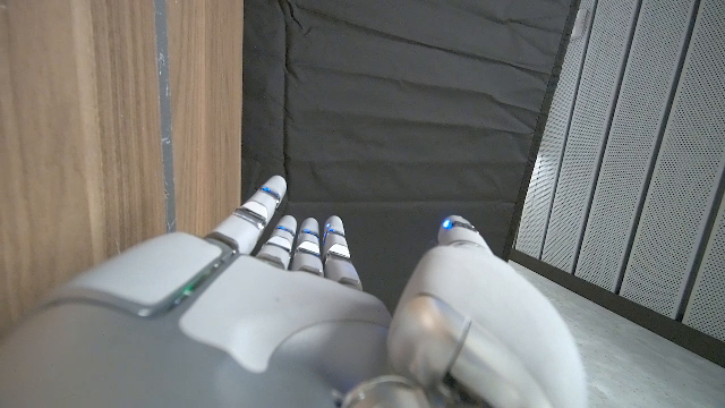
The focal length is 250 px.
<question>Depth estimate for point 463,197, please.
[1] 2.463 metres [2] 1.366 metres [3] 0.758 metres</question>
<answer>[3] 0.758 metres</answer>
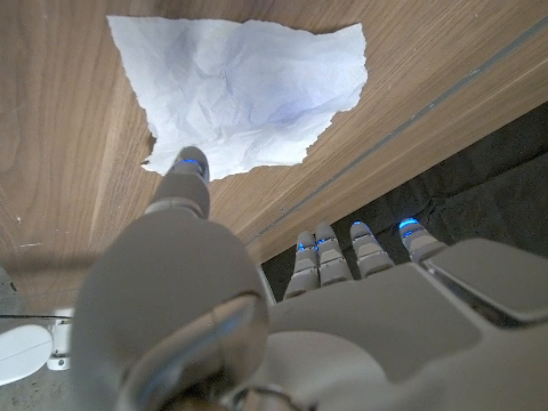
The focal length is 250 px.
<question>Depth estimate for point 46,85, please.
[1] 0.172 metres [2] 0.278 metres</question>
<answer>[1] 0.172 metres</answer>
